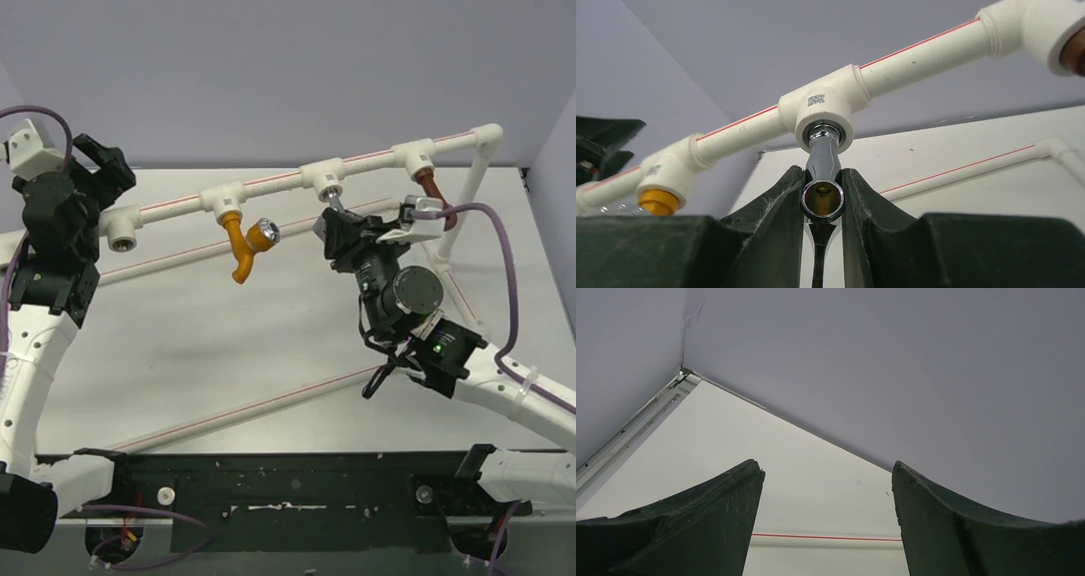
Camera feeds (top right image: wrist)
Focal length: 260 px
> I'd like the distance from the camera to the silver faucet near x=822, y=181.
about 12.4 cm
